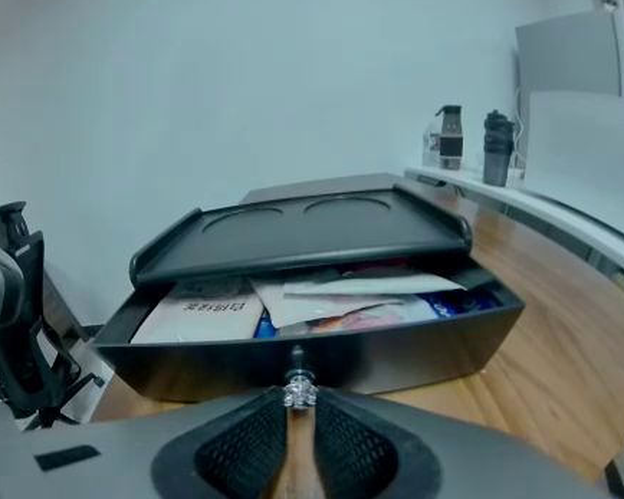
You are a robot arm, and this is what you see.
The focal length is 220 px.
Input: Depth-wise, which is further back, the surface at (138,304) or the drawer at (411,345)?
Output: the surface at (138,304)
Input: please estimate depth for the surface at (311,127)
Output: ~827mm
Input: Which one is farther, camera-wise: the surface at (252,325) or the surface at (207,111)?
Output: the surface at (207,111)
